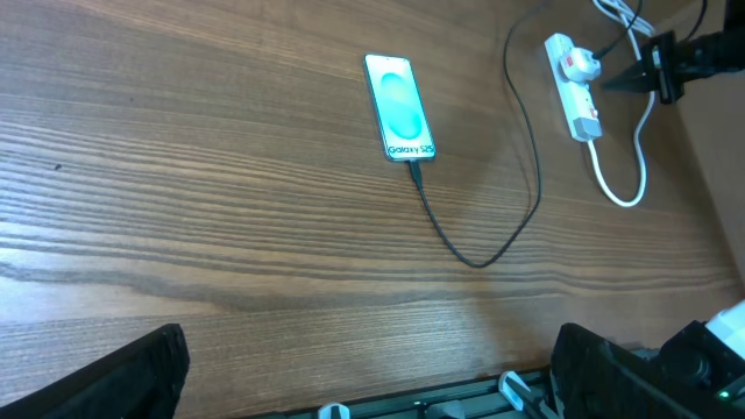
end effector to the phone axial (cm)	40.7
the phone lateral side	right
